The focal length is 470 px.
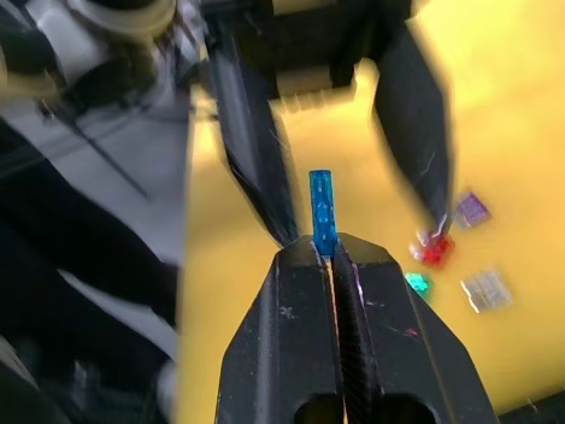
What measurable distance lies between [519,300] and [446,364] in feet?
0.663

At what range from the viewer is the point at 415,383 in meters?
0.059

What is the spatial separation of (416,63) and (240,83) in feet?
0.180

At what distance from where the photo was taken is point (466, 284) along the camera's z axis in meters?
0.250

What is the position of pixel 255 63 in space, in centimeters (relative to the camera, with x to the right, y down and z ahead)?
(-0.9, -4.9, 15.4)

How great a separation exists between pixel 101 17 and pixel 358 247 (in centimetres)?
25.1

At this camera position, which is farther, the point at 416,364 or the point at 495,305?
the point at 495,305

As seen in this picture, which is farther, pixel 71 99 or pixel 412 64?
pixel 71 99

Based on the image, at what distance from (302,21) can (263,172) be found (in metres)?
0.052

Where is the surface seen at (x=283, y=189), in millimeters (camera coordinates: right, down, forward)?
(0, -6, 132)

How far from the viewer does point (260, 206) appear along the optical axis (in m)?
0.133

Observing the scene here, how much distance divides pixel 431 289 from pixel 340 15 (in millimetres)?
166

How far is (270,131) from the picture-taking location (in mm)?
142

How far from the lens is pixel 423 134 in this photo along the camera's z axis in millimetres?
138

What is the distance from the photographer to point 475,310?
0.795ft

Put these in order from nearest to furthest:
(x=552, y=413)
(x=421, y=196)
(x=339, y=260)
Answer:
(x=339, y=260) < (x=421, y=196) < (x=552, y=413)

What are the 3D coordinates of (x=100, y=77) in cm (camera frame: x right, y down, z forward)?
(-12.2, -9.0, 31.5)

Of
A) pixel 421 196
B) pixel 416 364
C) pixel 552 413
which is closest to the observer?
pixel 416 364

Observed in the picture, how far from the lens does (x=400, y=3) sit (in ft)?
0.479

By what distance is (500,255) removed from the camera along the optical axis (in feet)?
0.835

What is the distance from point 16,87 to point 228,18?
0.200 m

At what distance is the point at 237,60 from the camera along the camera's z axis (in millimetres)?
144
